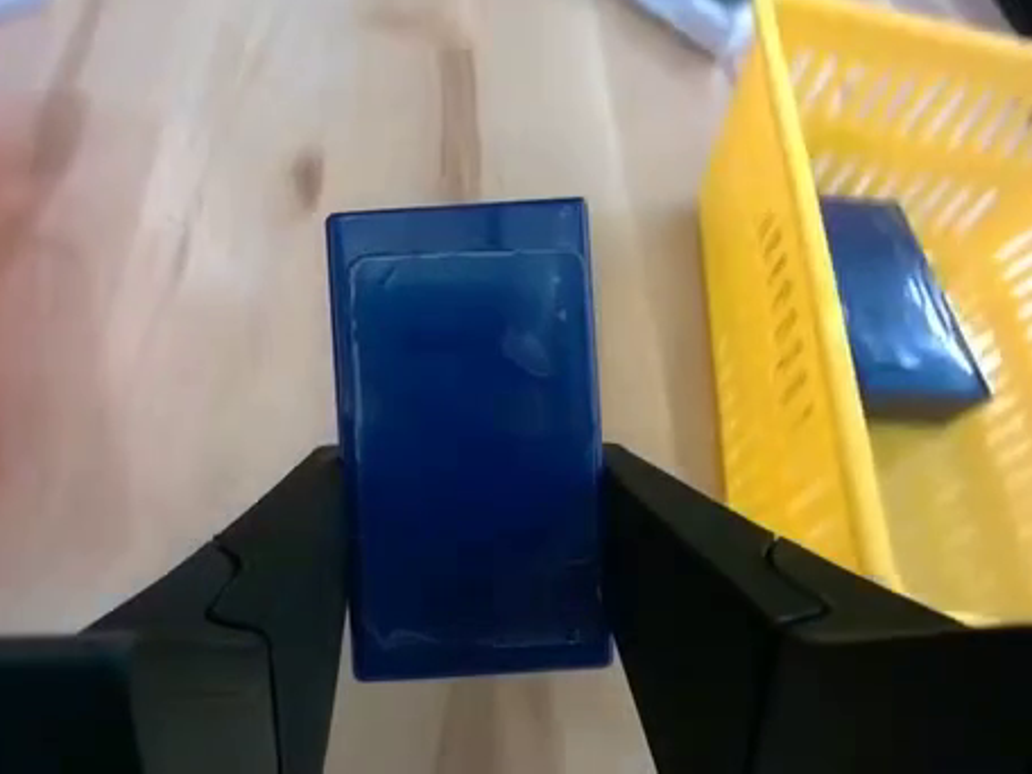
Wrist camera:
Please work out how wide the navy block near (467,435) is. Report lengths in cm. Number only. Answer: 3.2
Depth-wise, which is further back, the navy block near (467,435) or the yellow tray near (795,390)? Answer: yellow tray
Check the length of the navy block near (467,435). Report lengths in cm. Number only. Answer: 6.1
